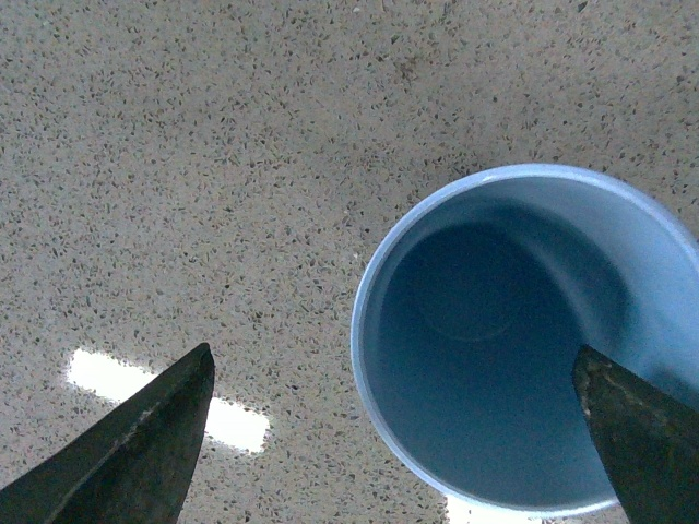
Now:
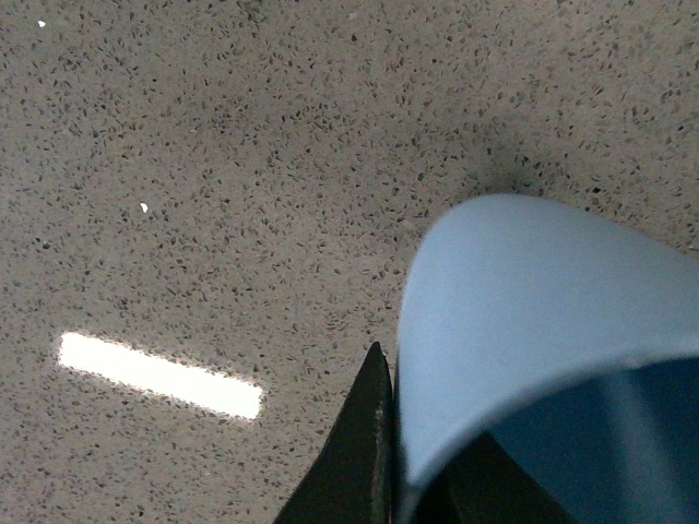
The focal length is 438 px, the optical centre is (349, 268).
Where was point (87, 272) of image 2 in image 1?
[227, 286]
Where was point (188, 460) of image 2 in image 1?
[301, 470]
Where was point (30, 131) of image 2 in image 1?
[190, 157]
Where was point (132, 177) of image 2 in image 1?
[281, 203]
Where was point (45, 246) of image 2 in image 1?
[189, 260]
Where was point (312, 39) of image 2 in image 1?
[460, 96]
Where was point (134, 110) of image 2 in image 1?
[290, 145]
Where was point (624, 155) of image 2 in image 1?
out of view
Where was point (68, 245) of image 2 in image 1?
[212, 260]
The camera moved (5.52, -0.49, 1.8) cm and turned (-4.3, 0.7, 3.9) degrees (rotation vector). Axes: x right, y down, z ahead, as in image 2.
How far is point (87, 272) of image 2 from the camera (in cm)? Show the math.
Same point in image 1: (227, 286)
Lens distortion: small
Corrected for the turn = (227, 286) rotated by (4.3, -0.7, -3.9) degrees = (222, 262)
Shift in x = 222 - 87 = 135 px
Pixels from centre = 222 - 349 = -127 px
Depth = (focal length · move right - pixels from centre · move ahead) / shift = (438 · 5.52 - (-127) · 1.8) / 135 = (2417.76 - (-228.6)) / 135 = 2646.36 / 135 = 19.6 cm
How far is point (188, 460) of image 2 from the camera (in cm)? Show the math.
Same point in image 1: (301, 470)
Lens distortion: small
Corrected for the turn = (301, 470) rotated by (4.3, -0.7, -3.9) degrees = (310, 434)
Shift in x = 310 - 188 = 122 px
Pixels from centre = 310 - 349 = -39 px
Depth = (focal length · move right - pixels from centre · move ahead) / shift = (438 · 5.52 - (-39) · 1.8) / 122 = (2417.76 - (-70.2)) / 122 = 2487.96 / 122 = 20.4 cm
